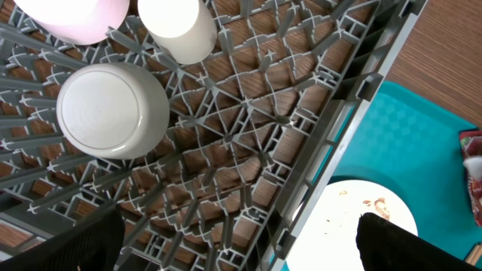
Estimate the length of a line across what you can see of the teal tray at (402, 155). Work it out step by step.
Actual span ≈ 14.4 cm
Edge pixels: (408, 206), (457, 116)
Span in the image = √((457 - 408)² + (206 - 116)²) = 102 px
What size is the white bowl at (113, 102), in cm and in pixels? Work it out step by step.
Actual span ≈ 10.0 cm
Edge pixels: (112, 63), (112, 158)
Span in the image = 158 - 63 = 95 px
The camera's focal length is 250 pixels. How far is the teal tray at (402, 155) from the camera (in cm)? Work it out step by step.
Distance = focal length × actual span / span in the image = 250 × 14.4 / 102 = 35.3 cm
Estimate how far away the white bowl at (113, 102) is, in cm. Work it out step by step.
Distance = focal length × actual span / span in the image = 250 × 10.0 / 95 = 26.3 cm
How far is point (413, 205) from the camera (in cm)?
35.8
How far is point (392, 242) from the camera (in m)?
0.074
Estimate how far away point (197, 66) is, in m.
0.330
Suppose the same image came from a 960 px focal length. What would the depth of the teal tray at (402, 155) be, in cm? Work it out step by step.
Distance = focal length × actual span / span in the image = 960 × 14.4 / 102 = 135.5 cm
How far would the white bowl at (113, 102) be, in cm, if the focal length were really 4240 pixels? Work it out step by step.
Distance = focal length × actual span / span in the image = 4240 × 10.0 / 95 = 446.3 cm
